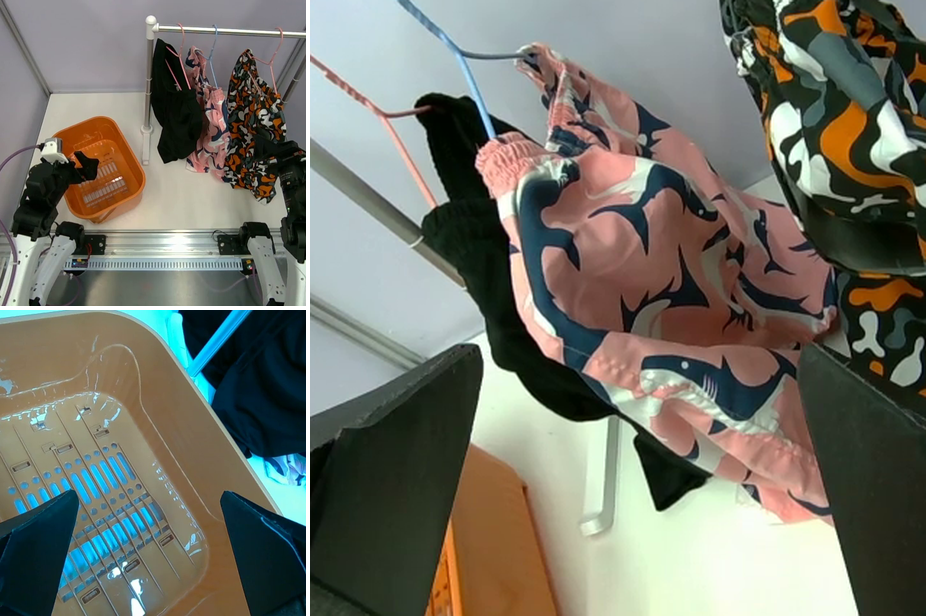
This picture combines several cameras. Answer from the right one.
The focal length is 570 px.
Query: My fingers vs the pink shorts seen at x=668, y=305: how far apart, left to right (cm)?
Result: 1.7 cm right
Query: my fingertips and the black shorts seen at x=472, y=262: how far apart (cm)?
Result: 24.1 cm
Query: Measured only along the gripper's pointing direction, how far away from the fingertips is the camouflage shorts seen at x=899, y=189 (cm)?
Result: 8.0 cm
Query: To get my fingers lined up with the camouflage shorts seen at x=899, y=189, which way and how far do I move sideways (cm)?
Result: 9.7 cm right
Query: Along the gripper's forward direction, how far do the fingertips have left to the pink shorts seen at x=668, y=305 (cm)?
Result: 13.4 cm
